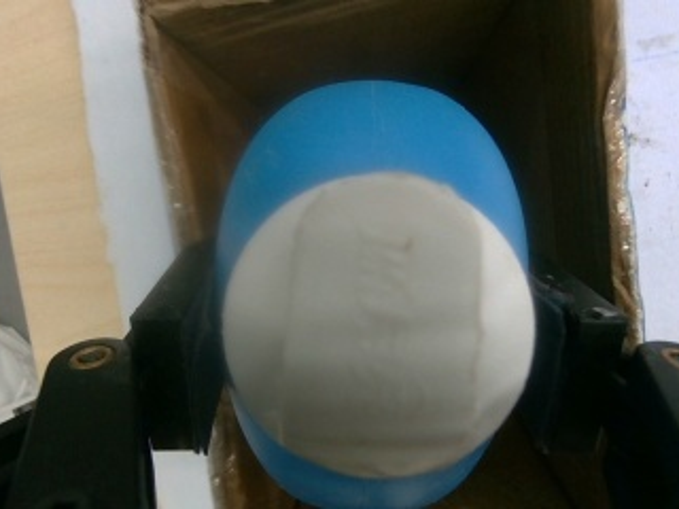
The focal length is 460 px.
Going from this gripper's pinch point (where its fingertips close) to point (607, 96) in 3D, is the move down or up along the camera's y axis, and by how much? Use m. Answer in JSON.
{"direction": "up", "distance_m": 0.039}

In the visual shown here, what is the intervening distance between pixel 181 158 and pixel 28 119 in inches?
10.38

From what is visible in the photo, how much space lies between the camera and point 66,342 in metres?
0.31

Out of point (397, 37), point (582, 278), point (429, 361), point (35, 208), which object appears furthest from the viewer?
point (35, 208)

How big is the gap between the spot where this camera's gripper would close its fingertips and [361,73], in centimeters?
8.3

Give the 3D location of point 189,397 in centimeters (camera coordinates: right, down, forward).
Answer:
(-2.5, 2.4, 7.4)

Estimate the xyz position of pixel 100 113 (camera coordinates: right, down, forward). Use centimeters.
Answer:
(-15.1, -8.9, 28.2)

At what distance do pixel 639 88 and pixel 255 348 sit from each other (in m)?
0.27

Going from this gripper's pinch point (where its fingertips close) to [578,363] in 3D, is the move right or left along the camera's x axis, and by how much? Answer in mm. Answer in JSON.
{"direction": "right", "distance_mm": 36}

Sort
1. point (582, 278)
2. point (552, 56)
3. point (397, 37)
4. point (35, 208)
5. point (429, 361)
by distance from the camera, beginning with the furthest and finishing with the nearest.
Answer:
point (35, 208) > point (397, 37) > point (552, 56) > point (582, 278) > point (429, 361)

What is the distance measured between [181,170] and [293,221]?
56mm

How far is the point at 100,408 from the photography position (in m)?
0.06

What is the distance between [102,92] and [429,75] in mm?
215

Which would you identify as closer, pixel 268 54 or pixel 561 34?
pixel 561 34

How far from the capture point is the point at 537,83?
122mm

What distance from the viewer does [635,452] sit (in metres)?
0.07

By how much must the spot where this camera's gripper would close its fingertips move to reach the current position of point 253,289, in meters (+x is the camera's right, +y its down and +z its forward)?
(-0.016, -0.002, -0.046)

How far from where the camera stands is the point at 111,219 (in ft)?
0.94

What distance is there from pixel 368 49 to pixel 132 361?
115 millimetres

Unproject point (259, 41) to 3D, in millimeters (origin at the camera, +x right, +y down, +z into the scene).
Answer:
(-22, -58, 123)

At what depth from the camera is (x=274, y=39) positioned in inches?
4.85

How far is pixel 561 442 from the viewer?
0.271 feet

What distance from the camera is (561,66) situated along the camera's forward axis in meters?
0.11

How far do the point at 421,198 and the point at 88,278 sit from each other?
29.5 cm

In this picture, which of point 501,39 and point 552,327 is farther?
point 501,39

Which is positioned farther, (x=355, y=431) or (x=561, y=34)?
(x=561, y=34)

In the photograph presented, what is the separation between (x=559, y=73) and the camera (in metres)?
0.11
